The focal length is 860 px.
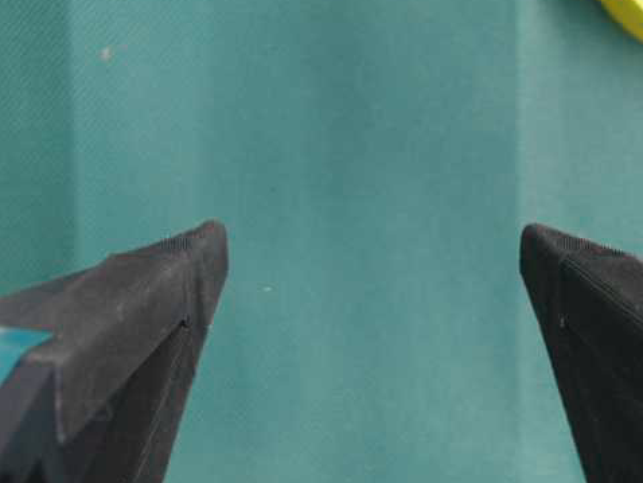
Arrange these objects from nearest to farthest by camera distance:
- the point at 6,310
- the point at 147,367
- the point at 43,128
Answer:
the point at 6,310, the point at 147,367, the point at 43,128

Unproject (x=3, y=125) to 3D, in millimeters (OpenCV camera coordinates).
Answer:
(-83, -30, 224)

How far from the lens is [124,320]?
4.55 inches

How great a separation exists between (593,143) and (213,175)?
4.05 inches

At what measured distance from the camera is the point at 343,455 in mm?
232

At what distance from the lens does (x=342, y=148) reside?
0.23m

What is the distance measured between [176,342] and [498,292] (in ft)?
0.37

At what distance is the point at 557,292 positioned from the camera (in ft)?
0.46

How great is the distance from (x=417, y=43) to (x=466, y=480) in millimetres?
119

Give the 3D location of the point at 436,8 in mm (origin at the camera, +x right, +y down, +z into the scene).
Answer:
(31, -62, 226)

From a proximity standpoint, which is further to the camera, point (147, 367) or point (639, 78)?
point (639, 78)

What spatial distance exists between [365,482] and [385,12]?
12.6 cm

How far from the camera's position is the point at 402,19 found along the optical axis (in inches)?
8.90

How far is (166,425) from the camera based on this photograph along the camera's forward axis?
0.14m

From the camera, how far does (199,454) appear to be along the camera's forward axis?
23.1cm

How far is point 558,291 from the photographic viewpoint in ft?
0.46

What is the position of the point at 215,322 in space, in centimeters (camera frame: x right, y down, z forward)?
(-2.8, 2.1, 22.9)

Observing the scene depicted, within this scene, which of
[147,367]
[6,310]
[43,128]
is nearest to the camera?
[6,310]

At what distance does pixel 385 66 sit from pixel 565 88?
0.162 ft

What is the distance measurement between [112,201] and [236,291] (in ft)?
0.13

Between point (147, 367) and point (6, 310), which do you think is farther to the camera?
point (147, 367)

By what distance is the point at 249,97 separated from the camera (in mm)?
226
